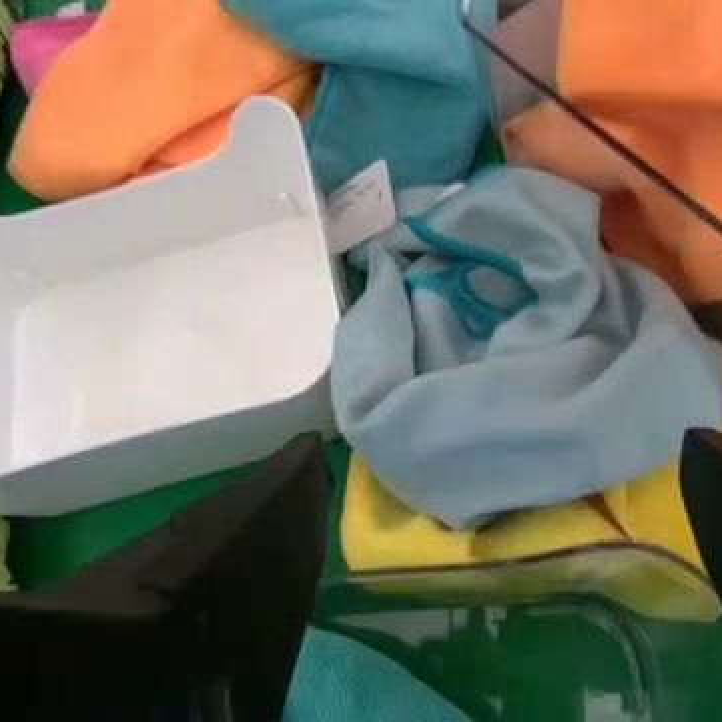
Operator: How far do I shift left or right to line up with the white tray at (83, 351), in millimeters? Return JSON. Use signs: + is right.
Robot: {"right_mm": -195}
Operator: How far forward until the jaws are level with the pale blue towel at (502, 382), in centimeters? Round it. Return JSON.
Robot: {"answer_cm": 9}
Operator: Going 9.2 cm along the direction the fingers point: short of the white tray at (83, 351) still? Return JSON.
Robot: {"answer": true}
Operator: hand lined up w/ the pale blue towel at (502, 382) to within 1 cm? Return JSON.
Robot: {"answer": false}
